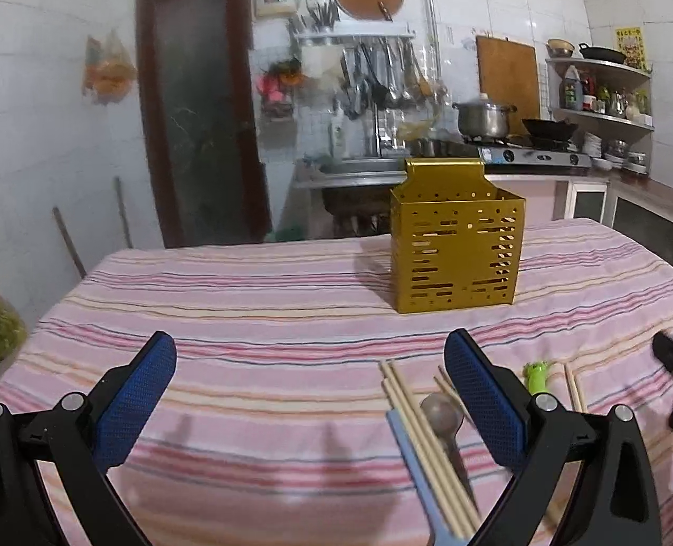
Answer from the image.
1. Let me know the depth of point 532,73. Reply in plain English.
It's 1.38 m away.
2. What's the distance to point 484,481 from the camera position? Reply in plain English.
Roughly 0.17 m from the viewpoint.
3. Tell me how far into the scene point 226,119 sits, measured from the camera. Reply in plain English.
1.44 m, roughly.
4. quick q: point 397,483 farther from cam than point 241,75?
Nope
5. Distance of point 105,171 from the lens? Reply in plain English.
Roughly 1.37 m.
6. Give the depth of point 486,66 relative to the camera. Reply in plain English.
1.36 m from the camera.
